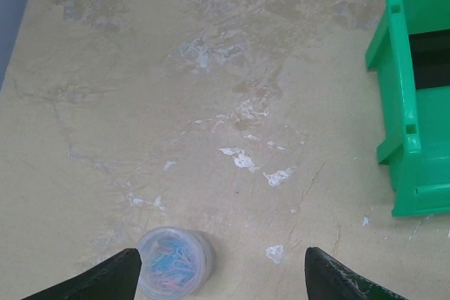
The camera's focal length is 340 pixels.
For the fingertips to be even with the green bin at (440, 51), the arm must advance 220 mm.
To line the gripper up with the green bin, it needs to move 192 mm to the right.
